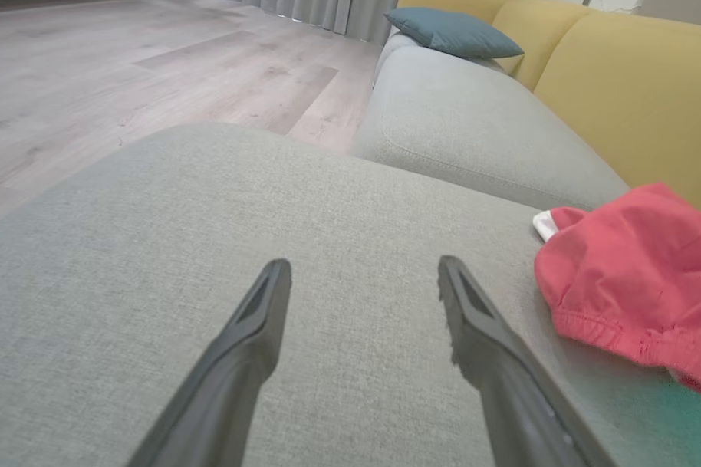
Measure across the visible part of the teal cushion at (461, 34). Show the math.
Physical span ≈ 65.0 cm
Opposite edges: (384, 13), (523, 51)
Span in the image = √((523 - 384)² + (51 - 13)²) = 144 px
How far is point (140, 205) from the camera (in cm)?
28.1
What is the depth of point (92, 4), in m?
2.063
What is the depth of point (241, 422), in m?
0.070
